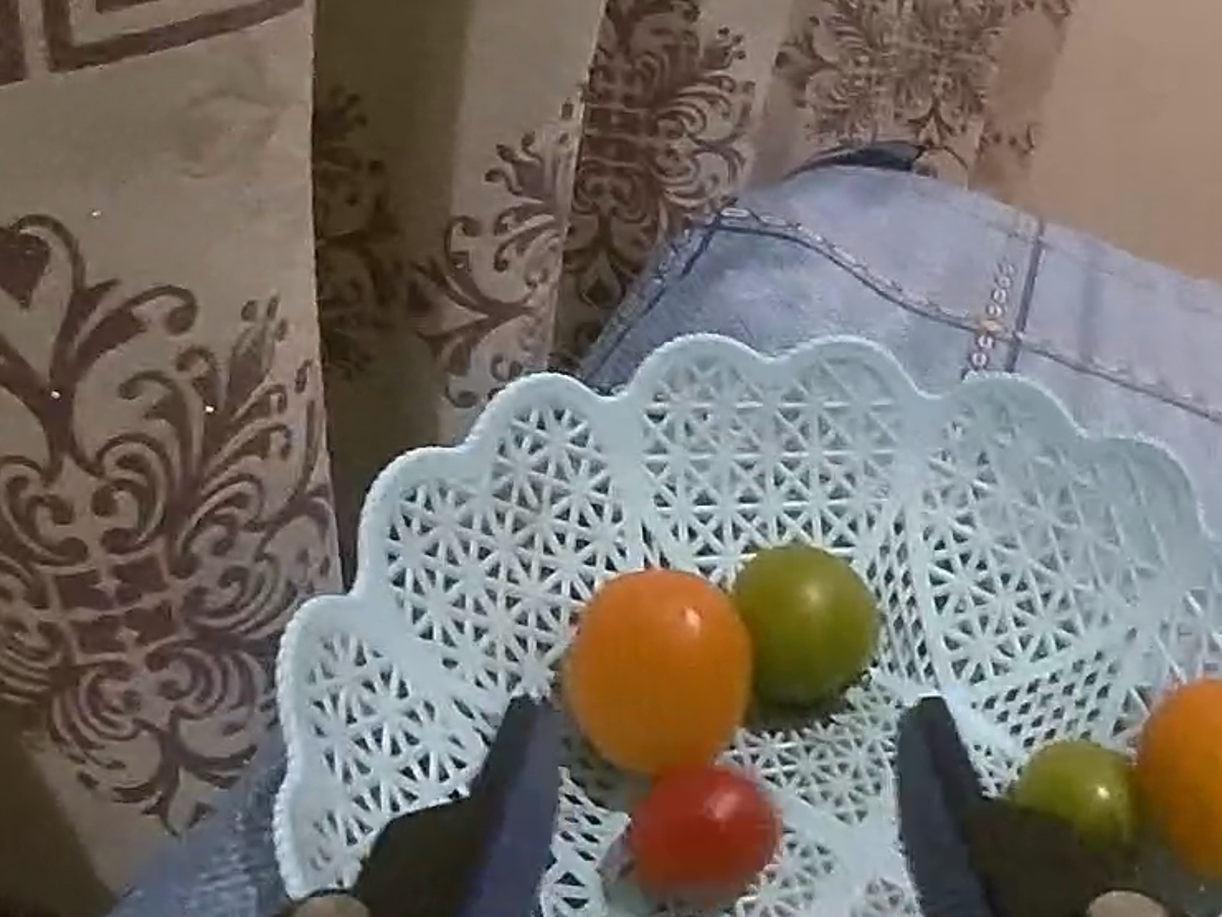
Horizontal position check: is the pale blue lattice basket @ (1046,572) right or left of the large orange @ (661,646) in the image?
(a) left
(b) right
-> (b) right
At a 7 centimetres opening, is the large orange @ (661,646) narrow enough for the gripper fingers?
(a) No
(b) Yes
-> (b) Yes
